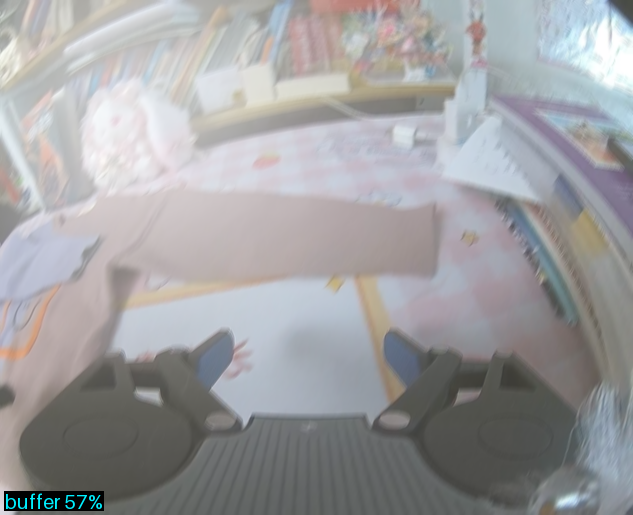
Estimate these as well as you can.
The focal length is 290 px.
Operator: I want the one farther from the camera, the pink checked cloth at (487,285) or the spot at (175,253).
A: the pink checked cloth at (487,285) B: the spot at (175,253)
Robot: B
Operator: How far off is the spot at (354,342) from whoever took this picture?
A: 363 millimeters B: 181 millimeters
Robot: B
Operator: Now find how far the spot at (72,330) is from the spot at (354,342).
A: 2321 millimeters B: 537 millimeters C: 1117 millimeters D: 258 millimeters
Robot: D
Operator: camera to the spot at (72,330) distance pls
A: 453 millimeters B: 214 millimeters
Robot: B
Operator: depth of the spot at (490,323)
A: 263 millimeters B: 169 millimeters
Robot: B
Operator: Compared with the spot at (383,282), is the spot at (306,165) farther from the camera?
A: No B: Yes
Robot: B
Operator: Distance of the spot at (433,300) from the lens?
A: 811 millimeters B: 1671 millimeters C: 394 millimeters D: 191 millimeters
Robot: D
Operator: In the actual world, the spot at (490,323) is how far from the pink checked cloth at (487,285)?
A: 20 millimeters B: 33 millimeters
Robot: B
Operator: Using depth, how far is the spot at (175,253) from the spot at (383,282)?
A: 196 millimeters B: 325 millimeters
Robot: A
